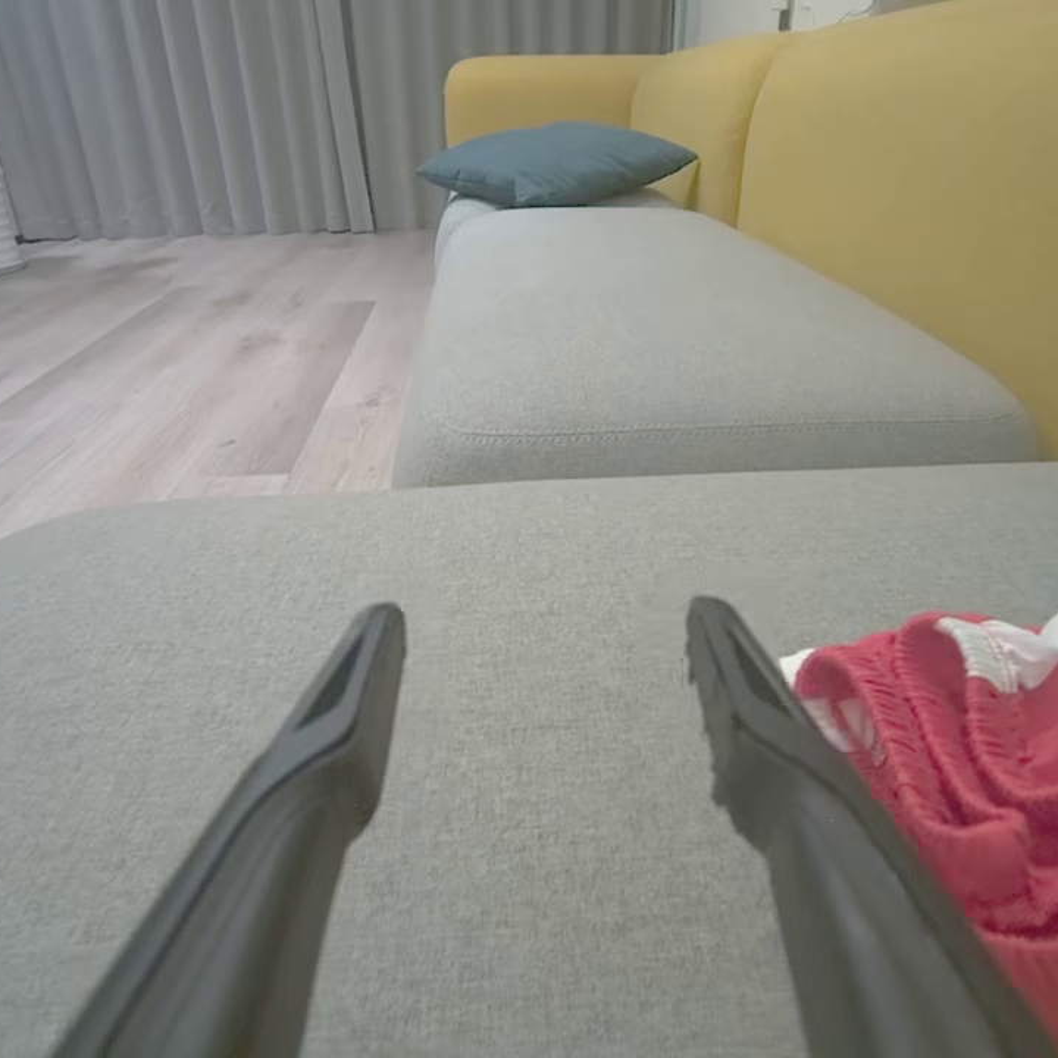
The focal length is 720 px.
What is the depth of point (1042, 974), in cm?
13.2
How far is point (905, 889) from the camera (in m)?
0.06
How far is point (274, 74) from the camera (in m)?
3.07
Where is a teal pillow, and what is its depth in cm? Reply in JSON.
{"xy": [572, 163], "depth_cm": 151.6}
